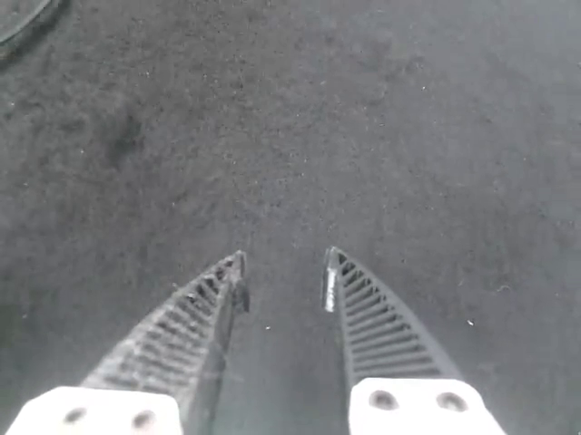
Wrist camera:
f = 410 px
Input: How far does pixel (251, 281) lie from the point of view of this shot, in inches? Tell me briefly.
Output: Pixel (251, 281) is at a depth of 6.6 inches.
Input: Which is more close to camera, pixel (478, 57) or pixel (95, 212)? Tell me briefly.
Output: For pixel (478, 57) versus pixel (95, 212), closer to the camera is pixel (95, 212).
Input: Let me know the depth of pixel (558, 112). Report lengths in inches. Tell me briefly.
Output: Relative to the camera, pixel (558, 112) sits at a depth of 8.8 inches.
